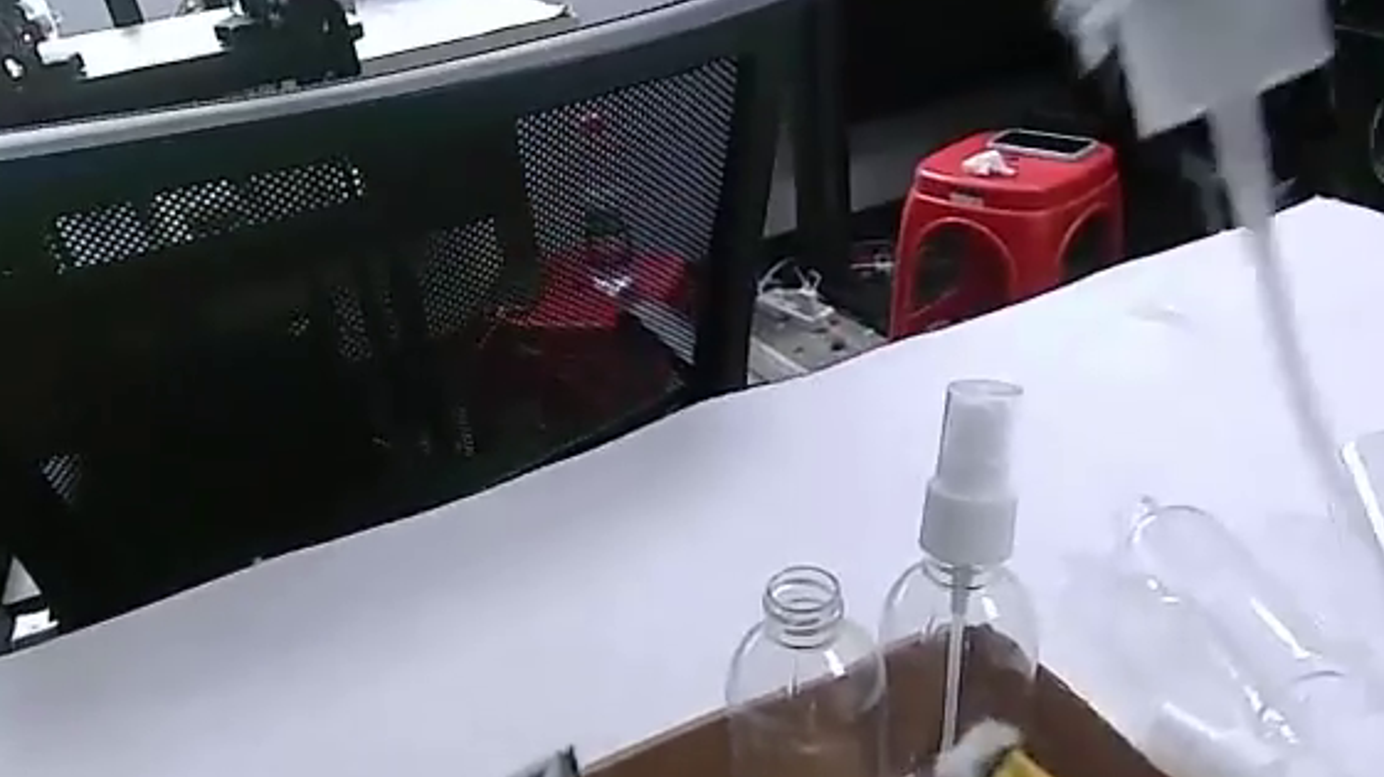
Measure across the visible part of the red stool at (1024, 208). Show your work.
Actual size ≈ 36.3 cm
Edges: (897, 251), (1117, 178)
Apparent size = √((1117 - 897)² + (251 - 178)²) = 232 px
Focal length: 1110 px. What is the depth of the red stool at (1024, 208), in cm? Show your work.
Depth = focal length · actual size / apparent size = 1110 · 36.3 / 232 = 173.7 cm
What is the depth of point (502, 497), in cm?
52.5
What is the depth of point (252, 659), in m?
0.455
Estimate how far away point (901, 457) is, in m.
0.498
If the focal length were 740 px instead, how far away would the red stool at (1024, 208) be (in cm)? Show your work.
Depth = focal length · actual size / apparent size = 740 · 36.3 / 232 = 115.8 cm
